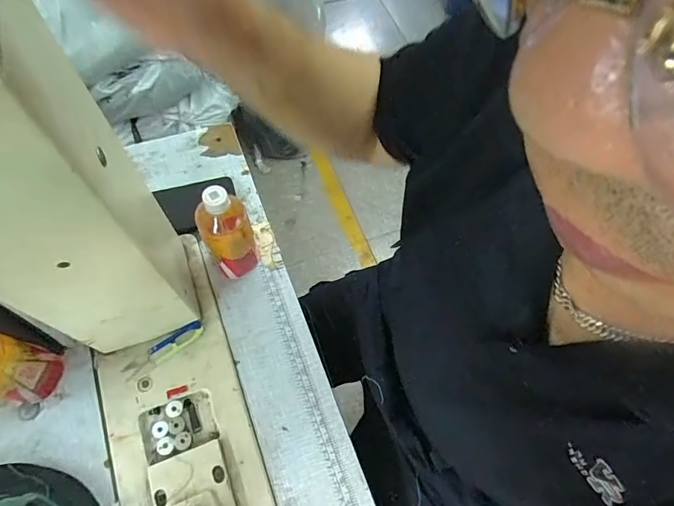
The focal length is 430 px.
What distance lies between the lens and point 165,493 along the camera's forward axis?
523 mm

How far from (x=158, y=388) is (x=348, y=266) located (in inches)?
38.53

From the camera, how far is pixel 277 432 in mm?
572

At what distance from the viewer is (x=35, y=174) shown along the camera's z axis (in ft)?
0.934

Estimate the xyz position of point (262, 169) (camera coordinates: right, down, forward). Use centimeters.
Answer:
(-27.0, -30.1, 154.4)

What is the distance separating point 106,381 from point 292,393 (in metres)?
0.255

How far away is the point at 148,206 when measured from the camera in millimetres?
612

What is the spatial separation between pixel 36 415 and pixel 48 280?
0.903 feet

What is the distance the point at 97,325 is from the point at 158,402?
0.141m

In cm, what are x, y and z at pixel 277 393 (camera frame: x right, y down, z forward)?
(-8.3, 19.5, 59.7)

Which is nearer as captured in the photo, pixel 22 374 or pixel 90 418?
pixel 22 374

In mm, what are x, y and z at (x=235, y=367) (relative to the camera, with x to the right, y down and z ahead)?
(-144, 162, 605)

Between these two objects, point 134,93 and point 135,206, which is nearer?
point 135,206

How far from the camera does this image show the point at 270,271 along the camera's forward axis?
67.5 centimetres

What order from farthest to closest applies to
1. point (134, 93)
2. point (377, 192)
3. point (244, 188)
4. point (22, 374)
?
point (377, 192) → point (134, 93) → point (244, 188) → point (22, 374)

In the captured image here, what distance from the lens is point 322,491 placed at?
1.794 ft

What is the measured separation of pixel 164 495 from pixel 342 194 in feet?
3.817

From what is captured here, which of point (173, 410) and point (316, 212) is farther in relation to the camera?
point (316, 212)

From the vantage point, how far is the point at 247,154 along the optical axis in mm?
1492

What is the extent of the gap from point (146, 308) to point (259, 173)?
1092 millimetres

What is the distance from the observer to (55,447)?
546 mm

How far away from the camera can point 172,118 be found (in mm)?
1216

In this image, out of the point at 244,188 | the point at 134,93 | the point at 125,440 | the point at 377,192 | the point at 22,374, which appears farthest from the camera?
the point at 377,192
